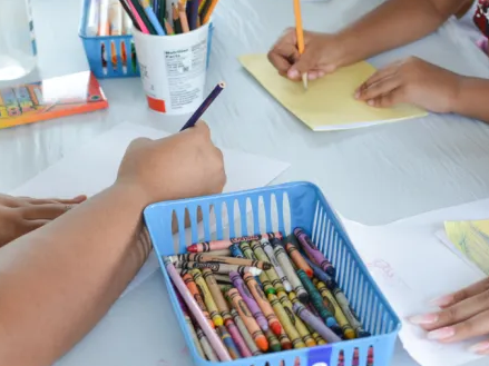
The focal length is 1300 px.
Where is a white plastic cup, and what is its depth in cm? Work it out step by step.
Position in the image: (174, 69)
Endpoints: (173, 114), (175, 35)
Size in the image = √((175 − 173)² + (114 − 35)²) = 79 px
Real size ≈ 9.4 cm
Distance from the camera = focal length × real size / size in the image = 1300 × 9.4 / 79 = 154.7 cm
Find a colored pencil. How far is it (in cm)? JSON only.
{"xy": [296, 0], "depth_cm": 162.1}
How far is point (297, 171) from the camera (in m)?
1.46
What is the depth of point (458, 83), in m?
1.58
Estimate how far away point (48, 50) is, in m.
1.70
